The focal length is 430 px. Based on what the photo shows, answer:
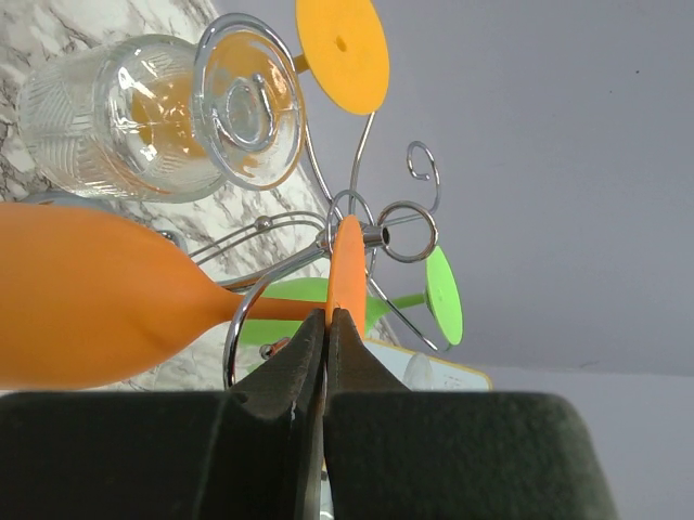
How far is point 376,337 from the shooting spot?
944mm

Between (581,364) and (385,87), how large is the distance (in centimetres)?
84.9

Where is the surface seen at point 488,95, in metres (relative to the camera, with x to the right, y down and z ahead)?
(0.182, -0.224, 0.558)

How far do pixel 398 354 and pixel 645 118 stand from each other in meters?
0.541

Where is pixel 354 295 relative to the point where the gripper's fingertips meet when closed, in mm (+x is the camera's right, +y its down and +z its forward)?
(8, -7, 19)

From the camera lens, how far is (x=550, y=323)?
83.0 centimetres

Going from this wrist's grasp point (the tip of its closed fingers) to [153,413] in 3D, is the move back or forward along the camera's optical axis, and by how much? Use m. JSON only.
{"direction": "back", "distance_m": 0.116}

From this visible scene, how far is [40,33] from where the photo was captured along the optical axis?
15.73 inches

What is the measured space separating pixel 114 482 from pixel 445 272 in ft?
1.008

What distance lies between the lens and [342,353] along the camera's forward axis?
101mm

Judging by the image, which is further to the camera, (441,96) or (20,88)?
(441,96)

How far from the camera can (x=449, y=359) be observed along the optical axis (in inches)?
40.85

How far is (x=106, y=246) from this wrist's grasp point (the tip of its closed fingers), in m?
0.089

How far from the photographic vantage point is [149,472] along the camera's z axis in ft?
0.098

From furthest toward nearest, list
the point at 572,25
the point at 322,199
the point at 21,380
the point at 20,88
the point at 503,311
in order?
the point at 503,311, the point at 322,199, the point at 572,25, the point at 20,88, the point at 21,380

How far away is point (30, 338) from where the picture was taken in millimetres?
148

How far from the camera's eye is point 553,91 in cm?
52.6

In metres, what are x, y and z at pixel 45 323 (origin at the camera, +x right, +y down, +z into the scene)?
(-0.107, 0.020, 0.147)

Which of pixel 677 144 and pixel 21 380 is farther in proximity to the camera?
pixel 677 144

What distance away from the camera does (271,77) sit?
0.537 ft

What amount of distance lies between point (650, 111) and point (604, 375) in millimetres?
577

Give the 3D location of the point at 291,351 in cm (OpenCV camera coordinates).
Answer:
(-1.4, 2.1, 10.2)

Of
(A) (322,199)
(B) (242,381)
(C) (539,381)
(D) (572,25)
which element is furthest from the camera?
(C) (539,381)

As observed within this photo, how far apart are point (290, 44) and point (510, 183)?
0.382 m

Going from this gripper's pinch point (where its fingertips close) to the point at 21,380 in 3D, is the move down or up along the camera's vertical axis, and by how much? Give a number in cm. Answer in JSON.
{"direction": "down", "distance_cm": 2.5}

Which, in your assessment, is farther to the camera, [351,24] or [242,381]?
[351,24]

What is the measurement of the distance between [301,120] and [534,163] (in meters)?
0.515
